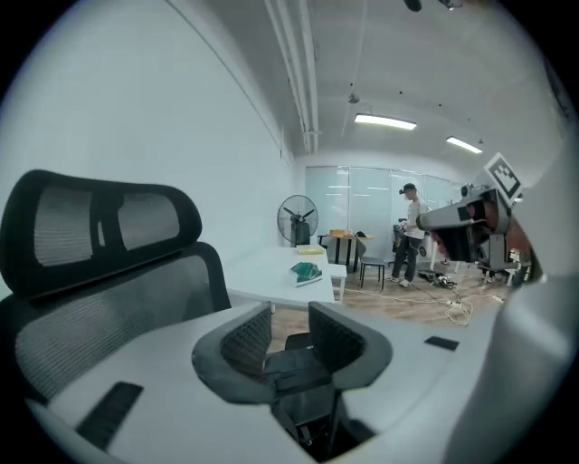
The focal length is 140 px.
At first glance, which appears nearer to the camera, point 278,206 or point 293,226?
point 278,206

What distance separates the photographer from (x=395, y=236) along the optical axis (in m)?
2.722

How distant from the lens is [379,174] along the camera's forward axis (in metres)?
3.019

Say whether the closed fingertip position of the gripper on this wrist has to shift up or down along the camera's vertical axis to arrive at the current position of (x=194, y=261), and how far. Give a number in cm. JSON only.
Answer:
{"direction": "down", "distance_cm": 2.6}

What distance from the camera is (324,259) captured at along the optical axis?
1020 millimetres

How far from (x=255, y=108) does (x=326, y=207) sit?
2736 mm

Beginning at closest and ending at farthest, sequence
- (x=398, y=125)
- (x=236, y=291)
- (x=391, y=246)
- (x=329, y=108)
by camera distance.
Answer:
(x=236, y=291) → (x=398, y=125) → (x=329, y=108) → (x=391, y=246)

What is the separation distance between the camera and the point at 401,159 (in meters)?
2.815

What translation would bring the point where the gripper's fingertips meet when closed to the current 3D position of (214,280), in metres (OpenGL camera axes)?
(-0.240, -0.094, -0.276)

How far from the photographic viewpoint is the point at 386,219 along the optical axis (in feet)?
10.185

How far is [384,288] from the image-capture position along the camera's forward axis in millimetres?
1996

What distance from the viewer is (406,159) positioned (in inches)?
109.30

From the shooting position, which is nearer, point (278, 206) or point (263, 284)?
point (263, 284)

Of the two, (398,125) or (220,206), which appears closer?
(220,206)

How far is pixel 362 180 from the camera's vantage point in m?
3.142

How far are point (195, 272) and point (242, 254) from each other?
2.506 ft

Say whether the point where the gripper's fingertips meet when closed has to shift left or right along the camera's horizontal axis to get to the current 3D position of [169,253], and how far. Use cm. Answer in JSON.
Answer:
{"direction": "left", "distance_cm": 27.2}

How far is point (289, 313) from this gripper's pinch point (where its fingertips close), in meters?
1.677

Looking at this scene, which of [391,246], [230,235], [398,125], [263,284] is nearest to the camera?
[263,284]

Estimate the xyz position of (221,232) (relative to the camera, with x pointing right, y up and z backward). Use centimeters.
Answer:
(-43.7, 0.7, -82.8)

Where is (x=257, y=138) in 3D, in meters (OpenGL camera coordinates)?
(-0.331, 0.998, -1.242)

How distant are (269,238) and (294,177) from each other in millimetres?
2330

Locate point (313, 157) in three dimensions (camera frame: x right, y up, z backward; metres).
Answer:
(0.647, 2.024, -3.318)

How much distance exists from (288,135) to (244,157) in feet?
7.330

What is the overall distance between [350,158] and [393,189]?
141.9 cm

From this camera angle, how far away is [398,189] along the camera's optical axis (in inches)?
116.31

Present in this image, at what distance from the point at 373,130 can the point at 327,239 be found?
3.290 metres
